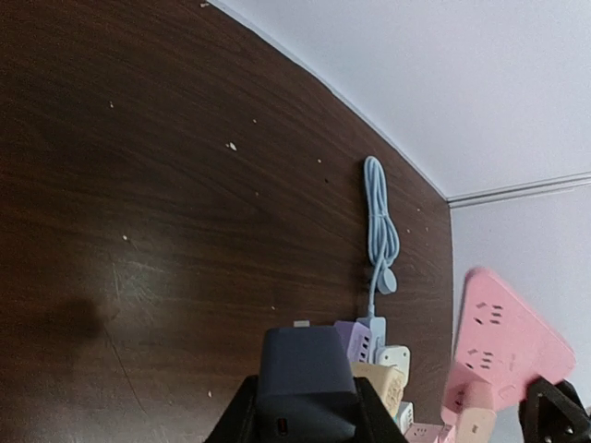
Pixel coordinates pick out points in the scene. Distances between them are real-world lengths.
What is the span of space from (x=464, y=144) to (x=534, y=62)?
0.878ft

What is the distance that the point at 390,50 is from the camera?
38.9 centimetres

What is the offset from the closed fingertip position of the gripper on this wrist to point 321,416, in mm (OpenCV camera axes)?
(4, -4, -21)

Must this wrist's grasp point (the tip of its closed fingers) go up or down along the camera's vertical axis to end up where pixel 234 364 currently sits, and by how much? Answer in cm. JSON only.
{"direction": "down", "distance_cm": 7.2}

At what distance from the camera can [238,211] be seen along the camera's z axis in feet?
0.97

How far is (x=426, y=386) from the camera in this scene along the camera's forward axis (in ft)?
1.96

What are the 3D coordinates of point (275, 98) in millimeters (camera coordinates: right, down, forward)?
(-35, -162, 358)

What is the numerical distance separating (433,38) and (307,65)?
0.19 m

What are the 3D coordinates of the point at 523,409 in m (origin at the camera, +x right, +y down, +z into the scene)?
(0.216, 0.176, 0.219)

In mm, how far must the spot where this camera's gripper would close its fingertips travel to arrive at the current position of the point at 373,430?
35

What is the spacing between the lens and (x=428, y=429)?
1.426 feet

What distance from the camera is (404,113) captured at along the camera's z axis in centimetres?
52.9

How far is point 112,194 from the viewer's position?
20.7 cm

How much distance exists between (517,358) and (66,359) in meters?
0.34

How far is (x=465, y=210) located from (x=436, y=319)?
0.40 meters

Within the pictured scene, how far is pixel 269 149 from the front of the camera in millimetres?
339

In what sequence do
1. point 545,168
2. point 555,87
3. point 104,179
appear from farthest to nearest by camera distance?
1. point 545,168
2. point 555,87
3. point 104,179

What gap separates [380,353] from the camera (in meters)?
0.39

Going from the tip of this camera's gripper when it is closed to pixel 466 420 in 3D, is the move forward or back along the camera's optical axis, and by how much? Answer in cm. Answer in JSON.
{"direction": "forward", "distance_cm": 9.0}

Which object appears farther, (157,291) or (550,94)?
(550,94)

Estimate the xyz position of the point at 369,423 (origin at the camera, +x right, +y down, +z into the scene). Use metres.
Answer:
(0.016, 0.048, 0.066)

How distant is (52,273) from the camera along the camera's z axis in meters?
0.17

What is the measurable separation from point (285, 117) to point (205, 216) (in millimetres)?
172

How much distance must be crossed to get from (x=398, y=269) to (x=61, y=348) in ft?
1.67

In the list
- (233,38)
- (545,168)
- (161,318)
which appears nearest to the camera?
(161,318)

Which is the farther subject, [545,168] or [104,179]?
[545,168]
